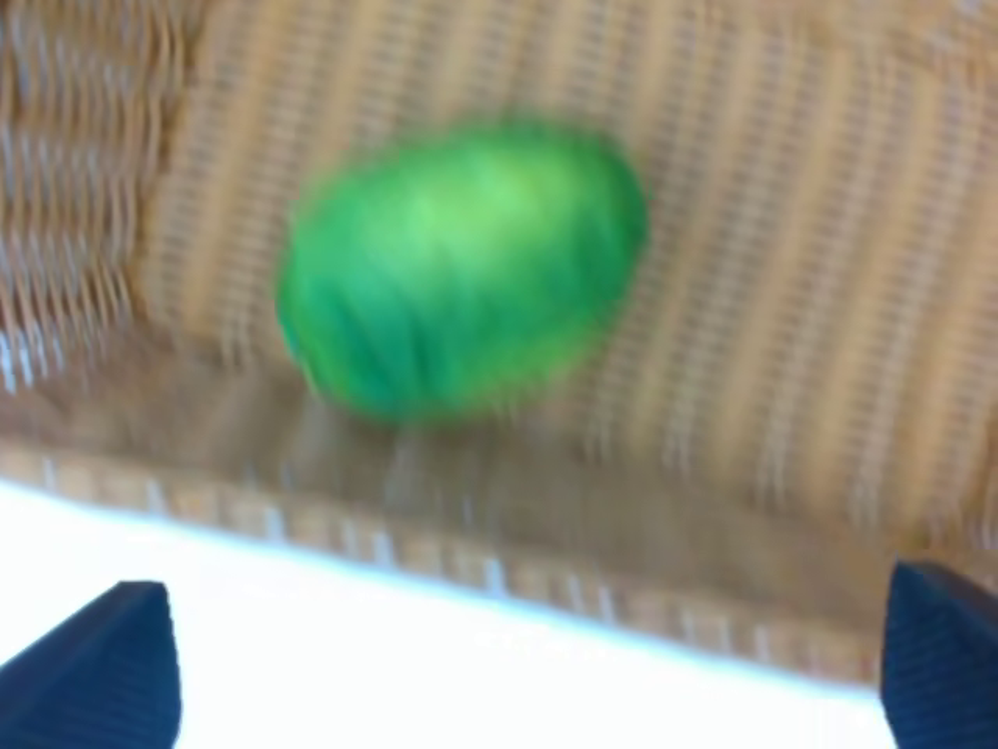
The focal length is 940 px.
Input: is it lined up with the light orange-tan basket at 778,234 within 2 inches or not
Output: No.
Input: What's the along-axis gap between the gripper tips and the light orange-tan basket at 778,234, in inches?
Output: 5.9
